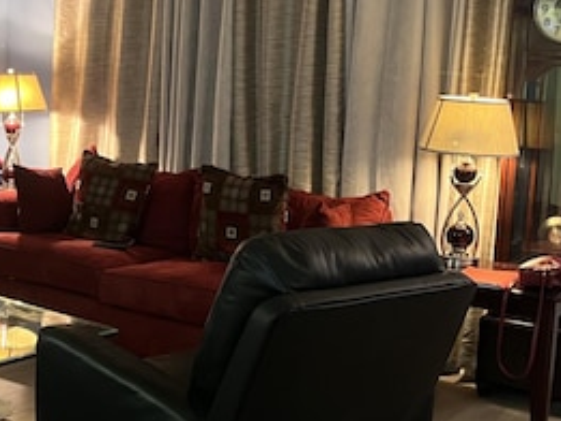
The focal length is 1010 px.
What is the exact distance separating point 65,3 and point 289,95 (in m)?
1.67

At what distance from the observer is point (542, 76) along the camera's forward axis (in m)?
4.35

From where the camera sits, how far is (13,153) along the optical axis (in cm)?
605

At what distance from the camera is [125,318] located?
4449 millimetres

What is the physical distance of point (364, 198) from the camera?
4.60 meters

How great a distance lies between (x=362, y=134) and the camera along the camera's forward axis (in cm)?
489

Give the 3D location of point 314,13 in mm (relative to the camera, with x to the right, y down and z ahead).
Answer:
(164, -963, 4972)

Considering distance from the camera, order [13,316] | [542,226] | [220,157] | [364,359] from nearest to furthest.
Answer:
[364,359] → [13,316] → [542,226] → [220,157]

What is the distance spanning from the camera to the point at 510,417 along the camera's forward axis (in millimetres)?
4199

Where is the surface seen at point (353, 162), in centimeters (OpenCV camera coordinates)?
(35, -23, 493)

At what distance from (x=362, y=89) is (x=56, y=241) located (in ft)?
5.42

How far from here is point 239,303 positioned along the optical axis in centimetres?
232

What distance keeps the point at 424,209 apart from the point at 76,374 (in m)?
2.46

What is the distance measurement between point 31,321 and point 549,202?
2226 mm

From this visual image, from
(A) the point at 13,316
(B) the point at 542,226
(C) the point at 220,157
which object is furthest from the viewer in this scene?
(C) the point at 220,157

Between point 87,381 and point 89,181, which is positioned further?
point 89,181

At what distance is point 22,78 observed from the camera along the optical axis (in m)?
5.63

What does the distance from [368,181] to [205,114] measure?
103 cm

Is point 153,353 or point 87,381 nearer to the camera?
point 87,381

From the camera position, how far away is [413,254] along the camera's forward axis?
8.51 ft

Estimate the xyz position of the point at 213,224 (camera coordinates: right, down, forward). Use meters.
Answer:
(-0.31, 0.06, 4.68)

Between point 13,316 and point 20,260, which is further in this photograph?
point 20,260

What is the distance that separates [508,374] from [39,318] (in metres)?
1.95
